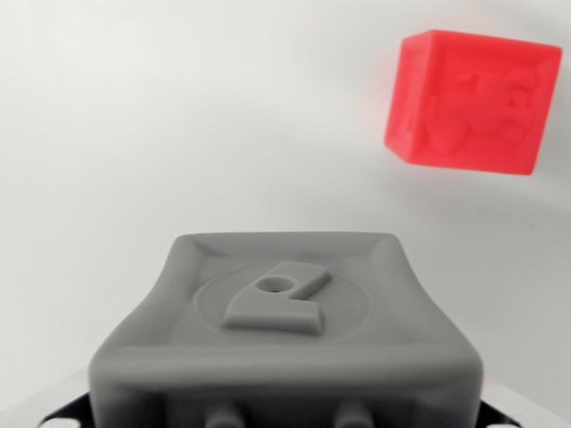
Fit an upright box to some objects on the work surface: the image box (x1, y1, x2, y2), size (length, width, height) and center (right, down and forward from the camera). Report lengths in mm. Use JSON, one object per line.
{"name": "red block", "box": [385, 30, 562, 175], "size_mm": [56, 53, 51], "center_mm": [80, -51, 210]}

